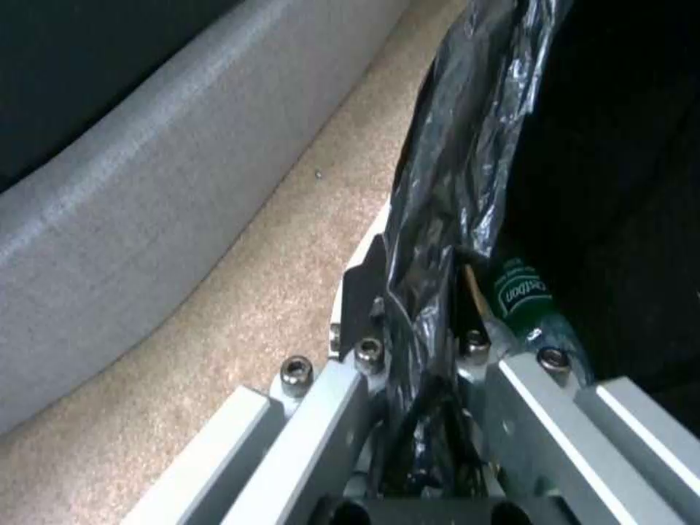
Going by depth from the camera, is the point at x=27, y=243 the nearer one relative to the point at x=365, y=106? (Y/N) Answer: Y.
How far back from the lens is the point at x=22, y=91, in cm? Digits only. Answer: 26.3
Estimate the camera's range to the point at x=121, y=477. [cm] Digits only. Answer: 36.1
